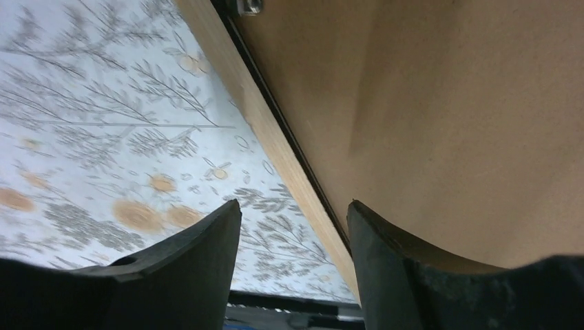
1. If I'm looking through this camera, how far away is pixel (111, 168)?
0.210 m
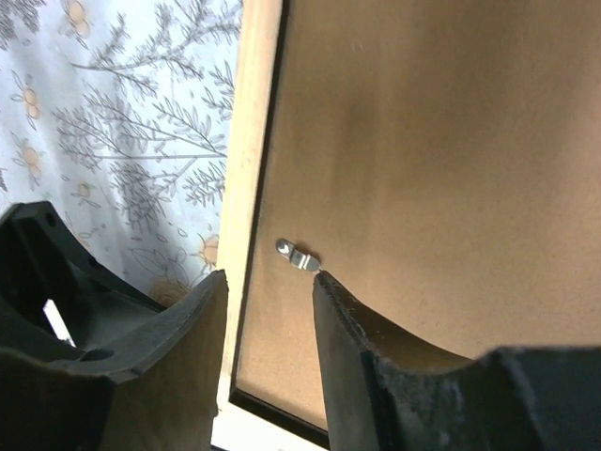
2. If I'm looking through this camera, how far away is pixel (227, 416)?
0.230 m
